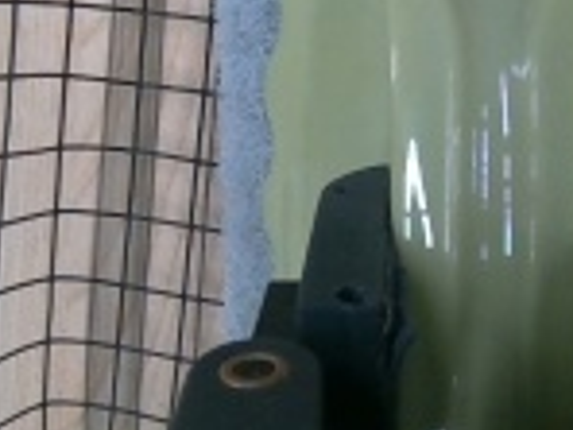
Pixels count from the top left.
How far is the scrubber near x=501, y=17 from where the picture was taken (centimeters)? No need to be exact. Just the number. 8
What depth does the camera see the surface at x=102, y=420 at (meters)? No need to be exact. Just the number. 0.18
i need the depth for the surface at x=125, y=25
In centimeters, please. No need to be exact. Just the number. 16
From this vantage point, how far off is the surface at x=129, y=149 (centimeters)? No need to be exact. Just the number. 16
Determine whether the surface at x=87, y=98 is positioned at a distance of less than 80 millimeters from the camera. no
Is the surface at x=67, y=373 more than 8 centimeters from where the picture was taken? yes
